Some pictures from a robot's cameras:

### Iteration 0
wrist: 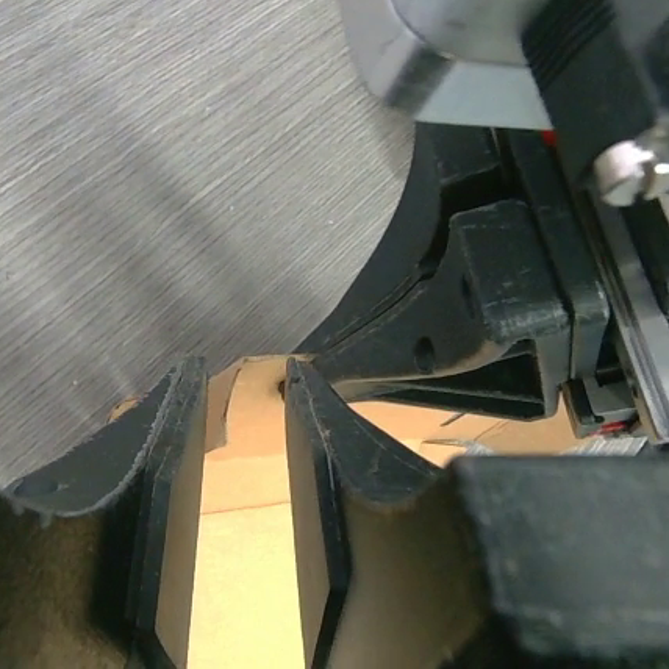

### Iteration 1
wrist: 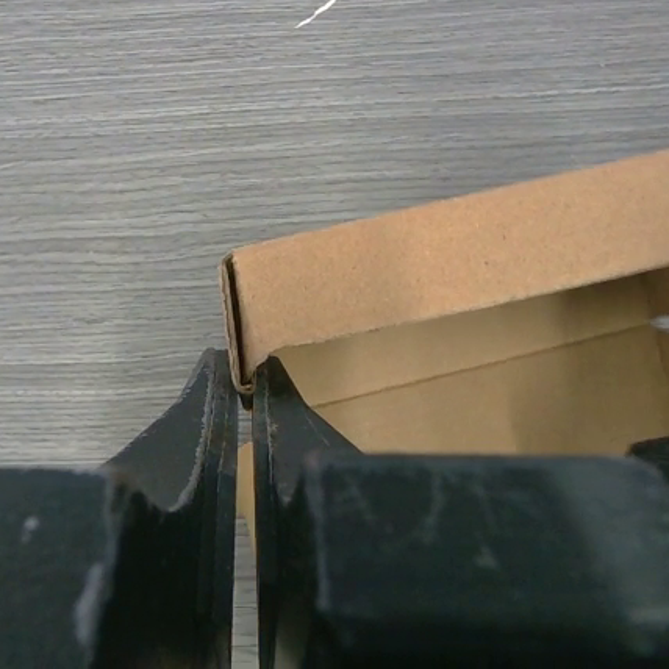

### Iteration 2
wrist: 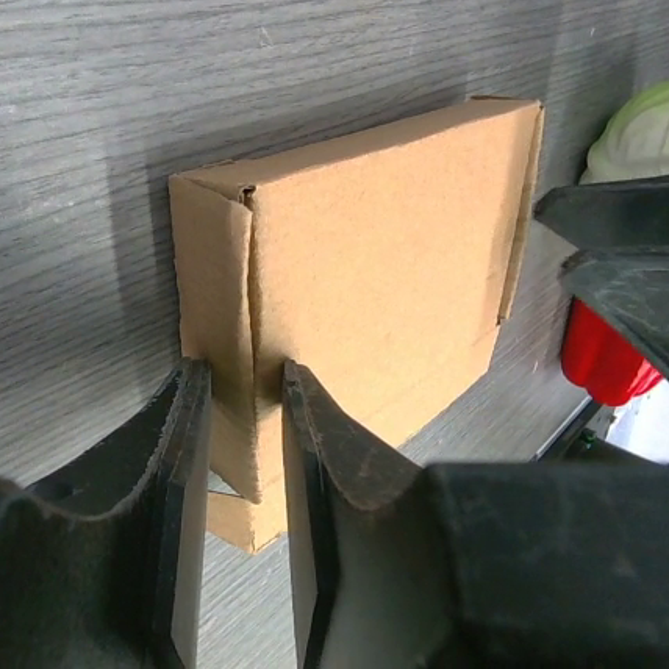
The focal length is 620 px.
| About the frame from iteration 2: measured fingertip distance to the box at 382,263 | 4.6 cm |
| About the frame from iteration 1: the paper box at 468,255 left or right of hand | Right |
